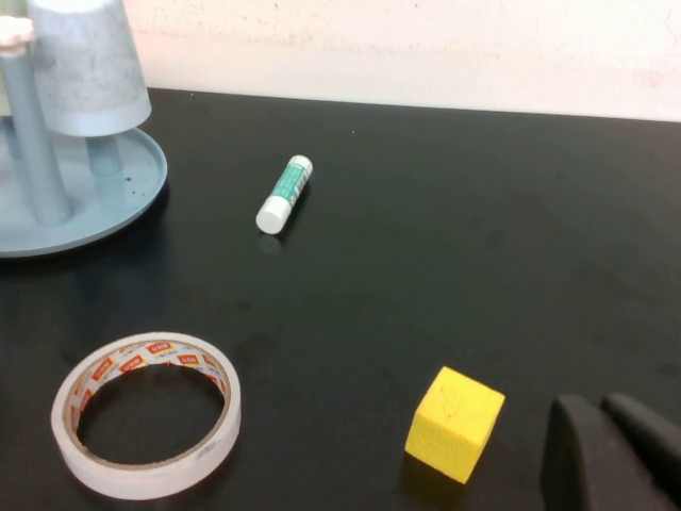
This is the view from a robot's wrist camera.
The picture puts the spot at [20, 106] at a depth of 41.7 centimeters.
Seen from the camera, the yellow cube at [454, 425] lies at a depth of 33.3 centimeters.
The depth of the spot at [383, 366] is 40.6 centimeters.
